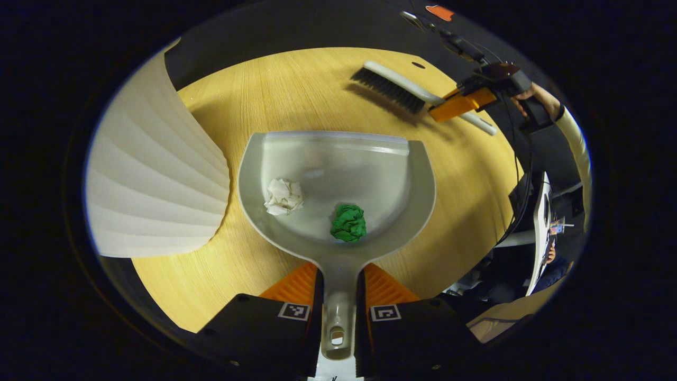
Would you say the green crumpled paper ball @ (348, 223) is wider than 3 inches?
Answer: No
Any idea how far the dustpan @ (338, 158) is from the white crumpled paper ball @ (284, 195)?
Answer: 2.7 inches
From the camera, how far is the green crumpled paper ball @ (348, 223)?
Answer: 5.9 inches
